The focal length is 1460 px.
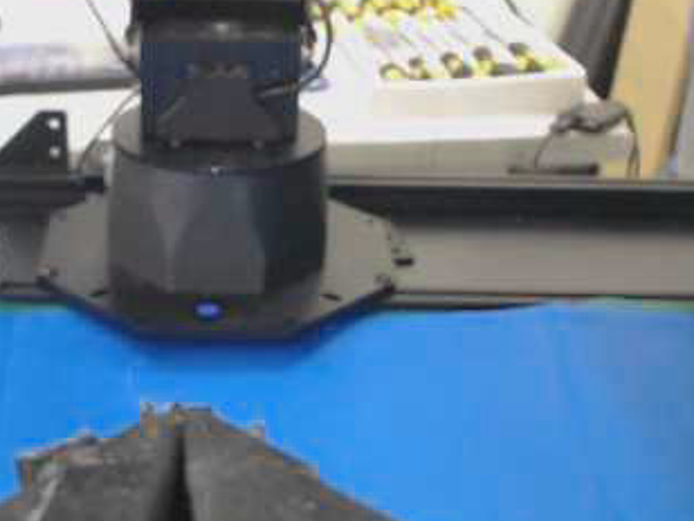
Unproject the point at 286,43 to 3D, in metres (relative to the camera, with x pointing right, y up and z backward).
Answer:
(-0.032, 0.112, -0.769)

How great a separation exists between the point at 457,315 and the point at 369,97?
1.117 feet

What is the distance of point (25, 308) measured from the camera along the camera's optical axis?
807 mm

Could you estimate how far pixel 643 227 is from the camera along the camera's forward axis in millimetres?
977

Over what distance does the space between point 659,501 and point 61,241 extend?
0.375 meters

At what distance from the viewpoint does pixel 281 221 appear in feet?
2.627

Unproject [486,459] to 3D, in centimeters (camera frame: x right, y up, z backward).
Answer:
(6.7, -9.6, -70.7)

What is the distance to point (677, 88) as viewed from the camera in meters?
2.908

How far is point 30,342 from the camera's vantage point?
0.773 metres

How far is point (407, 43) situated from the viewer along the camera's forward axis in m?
1.269

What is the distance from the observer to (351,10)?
1.348m

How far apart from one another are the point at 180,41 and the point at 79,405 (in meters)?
0.195

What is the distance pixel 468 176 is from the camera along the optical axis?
994 mm

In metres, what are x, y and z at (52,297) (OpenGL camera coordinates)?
(-0.166, -0.020, -0.817)

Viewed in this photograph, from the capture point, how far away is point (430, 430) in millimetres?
728

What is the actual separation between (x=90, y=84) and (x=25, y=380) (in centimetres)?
54.9

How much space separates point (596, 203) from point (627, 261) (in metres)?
0.075

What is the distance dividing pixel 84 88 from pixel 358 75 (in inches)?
9.26

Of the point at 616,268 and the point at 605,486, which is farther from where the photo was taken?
the point at 616,268

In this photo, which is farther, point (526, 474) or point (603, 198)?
point (603, 198)
